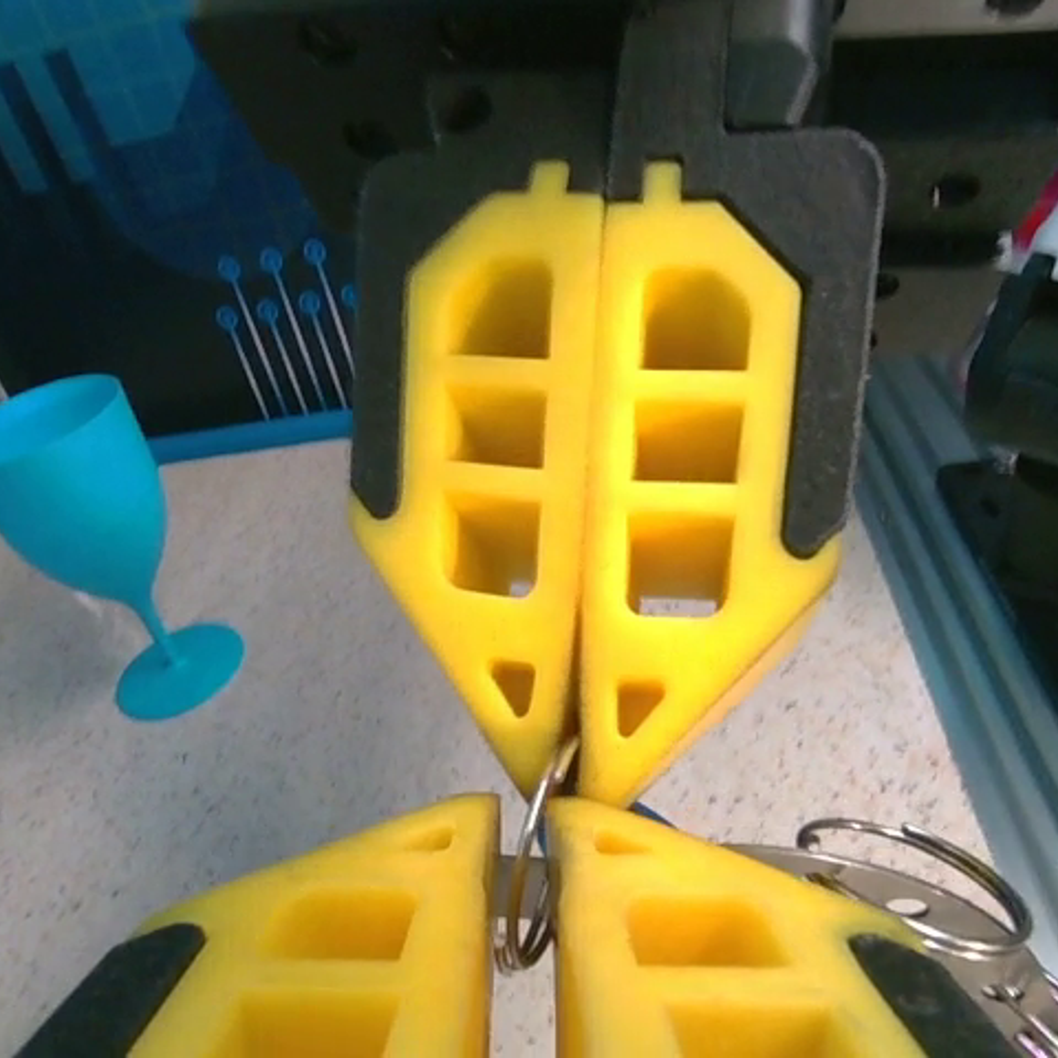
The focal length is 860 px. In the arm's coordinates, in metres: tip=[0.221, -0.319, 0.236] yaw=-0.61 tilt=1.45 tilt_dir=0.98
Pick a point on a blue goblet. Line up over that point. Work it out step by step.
Blue goblet: pixel (58, 468)
Going straight down, the gripper lands at: (522, 843)
Gap right in the image: about -0.218 m
Gap up in the image: about 0.260 m
Image right, in the arm's axes = (cos(yaw), sin(yaw)) = (cos(-0.61), sin(-0.61)) = (0.820, -0.573)
Image up, in the arm's axes = (-sin(yaw), cos(yaw)) = (0.573, 0.820)
Move = gap right * image right + gap up * image up = -0.218 * (0.820, -0.573) + 0.260 * (0.573, 0.820) = (-0.030, 0.338) m
Goal = tip + move = (0.221, -0.319) + (-0.030, 0.338) = (0.191, 0.019) m
Distance to move = sqrt((-0.030)^2 + 0.338^2) = 0.339 m
Lined up before moving (within 0.02 m)? 0.339 >= 0.02, so no
